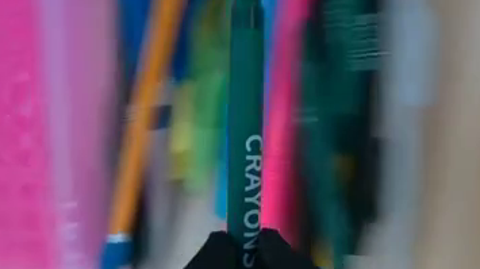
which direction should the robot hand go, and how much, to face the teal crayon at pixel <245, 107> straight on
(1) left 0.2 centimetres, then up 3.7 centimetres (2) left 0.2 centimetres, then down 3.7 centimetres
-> (1) left 0.2 centimetres, then up 3.7 centimetres
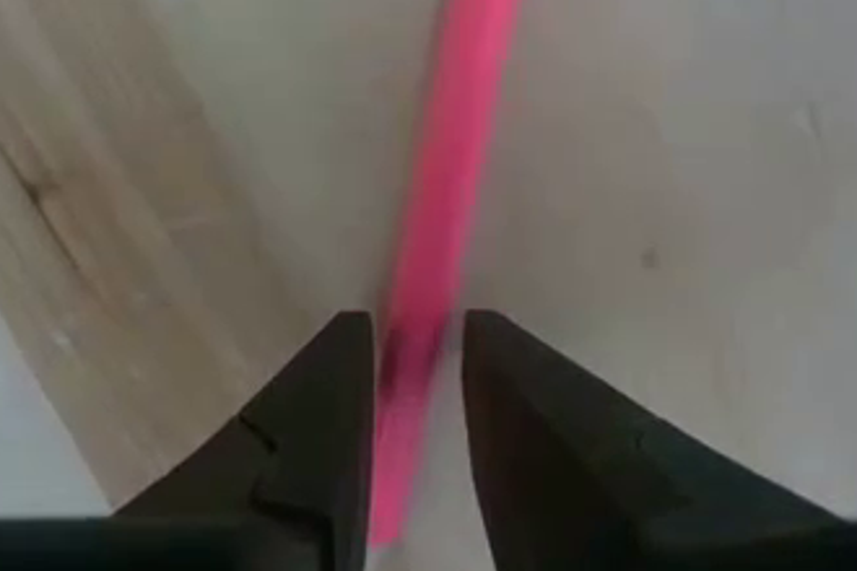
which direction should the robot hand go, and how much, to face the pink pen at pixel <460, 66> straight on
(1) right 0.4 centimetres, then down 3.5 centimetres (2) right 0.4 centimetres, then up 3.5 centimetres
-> (2) right 0.4 centimetres, then up 3.5 centimetres
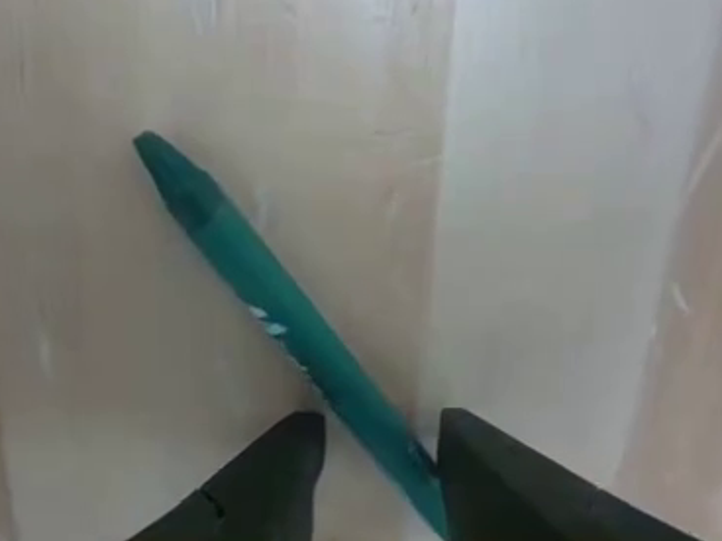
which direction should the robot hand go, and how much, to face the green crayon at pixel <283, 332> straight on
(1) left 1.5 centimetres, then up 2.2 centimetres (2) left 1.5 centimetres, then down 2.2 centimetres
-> (1) left 1.5 centimetres, then up 2.2 centimetres
